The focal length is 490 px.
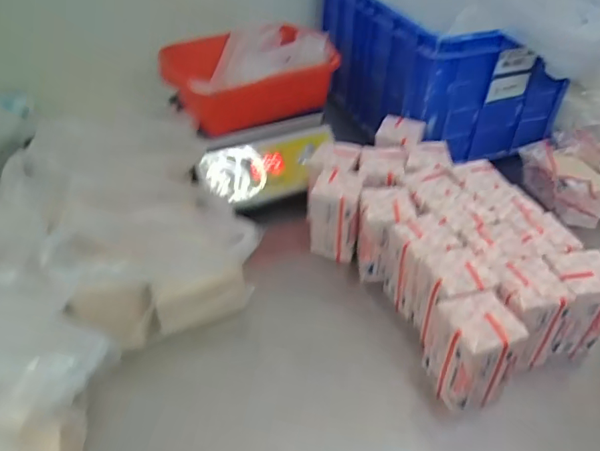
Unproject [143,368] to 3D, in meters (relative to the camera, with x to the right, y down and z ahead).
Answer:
(-0.199, 0.181, 0.625)

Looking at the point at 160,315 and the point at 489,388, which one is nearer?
the point at 489,388

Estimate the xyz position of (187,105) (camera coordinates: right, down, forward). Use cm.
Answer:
(-18.4, -19.6, 79.8)

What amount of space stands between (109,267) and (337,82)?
628 mm

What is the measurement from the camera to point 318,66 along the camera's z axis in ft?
2.696

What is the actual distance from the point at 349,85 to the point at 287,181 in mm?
276

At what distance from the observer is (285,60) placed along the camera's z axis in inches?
34.10

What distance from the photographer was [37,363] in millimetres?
478

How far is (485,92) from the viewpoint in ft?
2.871

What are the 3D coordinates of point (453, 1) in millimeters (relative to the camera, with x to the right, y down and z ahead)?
(287, -418, 913)

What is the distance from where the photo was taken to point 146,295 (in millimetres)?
579

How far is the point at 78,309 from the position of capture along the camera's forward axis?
0.536 metres

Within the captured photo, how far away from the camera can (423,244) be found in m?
0.616

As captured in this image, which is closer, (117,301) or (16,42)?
(117,301)

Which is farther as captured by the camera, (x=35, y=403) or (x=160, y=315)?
(x=160, y=315)

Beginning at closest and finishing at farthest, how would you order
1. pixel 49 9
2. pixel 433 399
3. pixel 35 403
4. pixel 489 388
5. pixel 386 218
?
1. pixel 35 403
2. pixel 489 388
3. pixel 433 399
4. pixel 386 218
5. pixel 49 9

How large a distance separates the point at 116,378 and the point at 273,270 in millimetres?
275

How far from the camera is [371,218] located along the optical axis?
26.66 inches

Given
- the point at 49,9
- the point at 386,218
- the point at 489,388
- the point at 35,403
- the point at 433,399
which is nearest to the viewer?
the point at 35,403

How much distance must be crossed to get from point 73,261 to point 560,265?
56.4 centimetres

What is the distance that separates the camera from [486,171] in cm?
74.1

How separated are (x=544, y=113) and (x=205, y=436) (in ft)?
2.682

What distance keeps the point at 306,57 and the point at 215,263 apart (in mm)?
436
